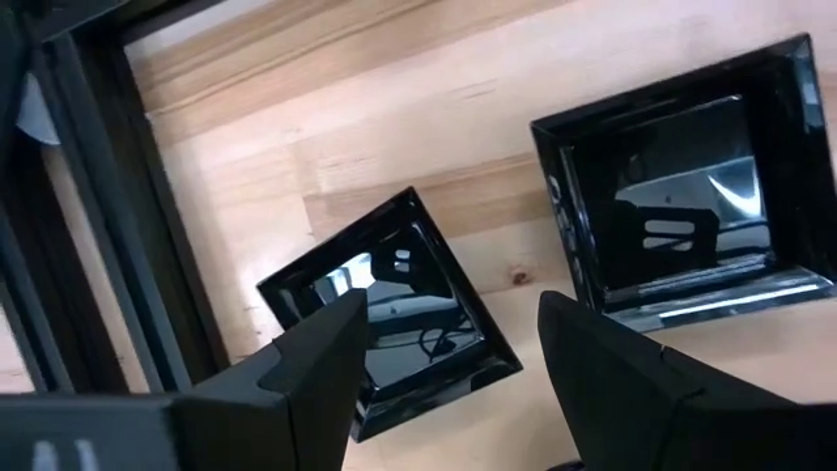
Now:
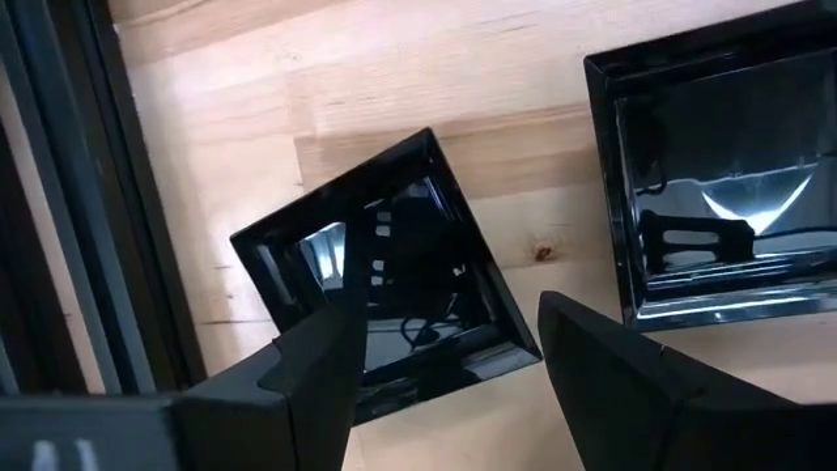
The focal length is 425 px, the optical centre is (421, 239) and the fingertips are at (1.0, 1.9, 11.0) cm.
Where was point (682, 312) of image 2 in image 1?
[635, 320]
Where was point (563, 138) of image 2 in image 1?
[525, 181]
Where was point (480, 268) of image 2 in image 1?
[463, 295]
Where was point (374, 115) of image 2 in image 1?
[367, 173]
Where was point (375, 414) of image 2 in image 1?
[392, 424]
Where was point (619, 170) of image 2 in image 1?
[572, 204]
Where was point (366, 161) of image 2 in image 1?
[366, 214]
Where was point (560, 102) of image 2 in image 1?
[519, 152]
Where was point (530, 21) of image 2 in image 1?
[488, 89]
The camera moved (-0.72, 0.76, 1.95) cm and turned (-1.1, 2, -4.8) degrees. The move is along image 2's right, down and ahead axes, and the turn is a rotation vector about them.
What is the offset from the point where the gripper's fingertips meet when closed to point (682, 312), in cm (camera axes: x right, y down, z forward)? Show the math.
Same point in image 1: (635, 320)
Lens distortion: small
With the camera's turn undone = (635, 320) rotated by (1.1, -2, 4.8) degrees = (609, 327)
Disparity in x = 609 − 682 = -73 px
Pixels from centre = 609 − 421 = 188 px
Depth = (focal length × move right − pixels from centre × move ahead) / disparity = (425 × (-0.72) − 188 × 1.95) / (-73) = (-306 − 366.6) / (-73) = -672.6 / (-73) = 9.2 cm
Right of the camera = (x − centre x) × depth / focal length = (682 − 421) × 9.2 / 425 = 5.6 cm
Down from the camera = (y − centre y) × depth / focal length = (312 − 239) × 9.2 / 425 = 1.6 cm
From the fingertips = (right, down, depth) − fingertips = (5.6, 1.6, 9.2) − (1.0, 1.9, 11.0) = (4.6, -0.3, -1.8) cm
Between the fingers? maybe
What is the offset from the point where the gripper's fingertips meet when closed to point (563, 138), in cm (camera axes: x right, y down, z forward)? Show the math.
Same point in image 1: (525, 181)
Lens distortion: small
With the camera's turn undone = (525, 181) rotated by (1.1, -2, 4.8) degrees = (514, 181)
Disparity in x = 514 − 563 = -49 px
Pixels from centre = 514 − 421 = 93 px
Depth = (focal length × move right − pixels from centre × move ahead) / disparity = (425 × (-0.72) − 93 × 1.95) / (-49) = (-306 − 181.35) / (-49) = -487.35 / (-49) = 9.9 cm
Right of the camera = (x − centre x) × depth / focal length = (563 − 421) × 9.9 / 425 = 3.3 cm
Down from the camera = (y − centre y) × depth / focal length = (138 − 239) × 9.9 / 425 = -2.4 cm
From the fingertips = (right, down, depth) − fingertips = (3.3, -2.4, 9.9) − (1.0, 1.9, 11.0) = (2.3, -4.3, -1.1) cm
Between the fingers? no
